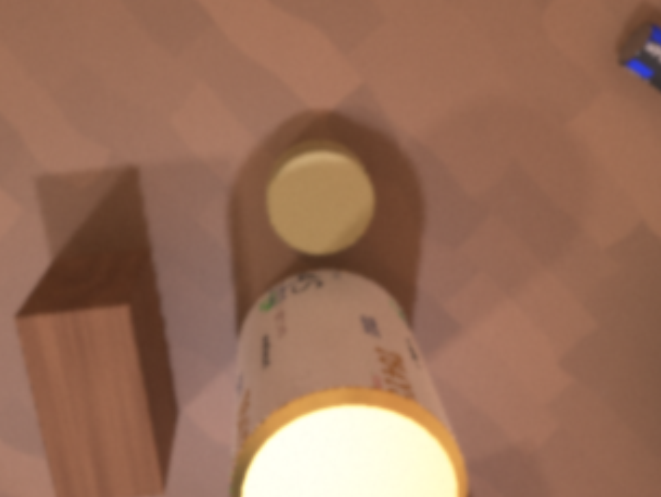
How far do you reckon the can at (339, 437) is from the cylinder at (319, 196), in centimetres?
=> 10.2 centimetres
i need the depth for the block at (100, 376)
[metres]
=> 0.297 metres
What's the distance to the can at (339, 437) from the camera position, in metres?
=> 0.256 metres
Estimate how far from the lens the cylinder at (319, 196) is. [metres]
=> 0.324 metres
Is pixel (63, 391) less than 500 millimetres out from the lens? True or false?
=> true
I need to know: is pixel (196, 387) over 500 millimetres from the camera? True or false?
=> false
